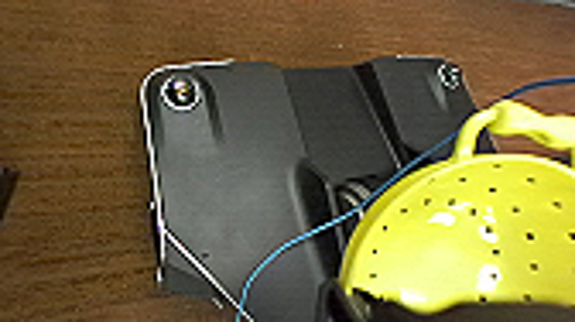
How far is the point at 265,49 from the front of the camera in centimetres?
66.8

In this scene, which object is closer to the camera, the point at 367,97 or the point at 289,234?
the point at 289,234

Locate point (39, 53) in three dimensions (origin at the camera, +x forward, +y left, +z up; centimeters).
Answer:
(59.7, 47.7, 20.8)

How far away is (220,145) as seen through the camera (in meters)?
0.452

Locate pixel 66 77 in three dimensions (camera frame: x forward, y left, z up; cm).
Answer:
(56.8, 40.4, 15.4)

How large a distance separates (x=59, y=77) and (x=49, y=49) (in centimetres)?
8.0

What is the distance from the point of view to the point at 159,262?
44.5 cm

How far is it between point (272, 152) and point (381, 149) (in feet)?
0.722

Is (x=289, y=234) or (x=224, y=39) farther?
(x=224, y=39)

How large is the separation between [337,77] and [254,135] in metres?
0.245

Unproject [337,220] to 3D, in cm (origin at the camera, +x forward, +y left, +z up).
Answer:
(39.3, -6.3, -7.6)

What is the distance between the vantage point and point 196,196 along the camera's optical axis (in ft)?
1.369

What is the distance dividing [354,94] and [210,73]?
0.280 m

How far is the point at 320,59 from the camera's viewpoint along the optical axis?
2.232ft

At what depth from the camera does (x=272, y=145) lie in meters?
0.473

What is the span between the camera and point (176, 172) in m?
0.422

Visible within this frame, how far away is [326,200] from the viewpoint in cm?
42.0

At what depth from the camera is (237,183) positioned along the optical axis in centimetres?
43.8

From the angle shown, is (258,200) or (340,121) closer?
(258,200)

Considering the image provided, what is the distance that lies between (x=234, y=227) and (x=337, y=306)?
0.946ft

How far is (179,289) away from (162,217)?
131mm
